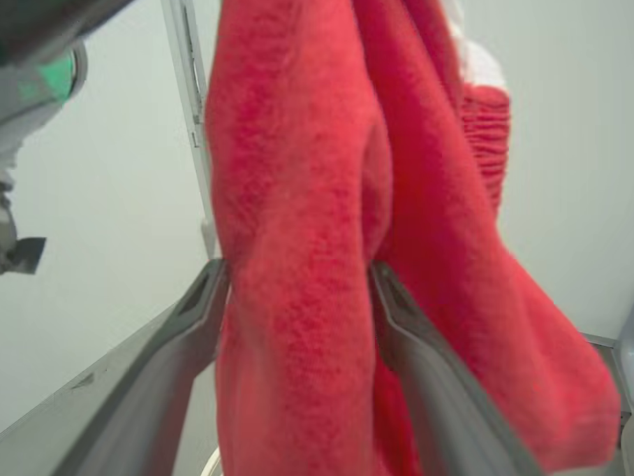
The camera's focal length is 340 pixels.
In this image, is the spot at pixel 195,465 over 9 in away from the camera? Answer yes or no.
yes
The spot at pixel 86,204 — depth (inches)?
23.1 in
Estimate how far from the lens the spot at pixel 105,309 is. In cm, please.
65.4 cm
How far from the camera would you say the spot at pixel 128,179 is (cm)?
65.2 cm
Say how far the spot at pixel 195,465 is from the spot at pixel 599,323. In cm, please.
77.8 cm
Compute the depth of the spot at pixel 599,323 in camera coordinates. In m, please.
0.678 m
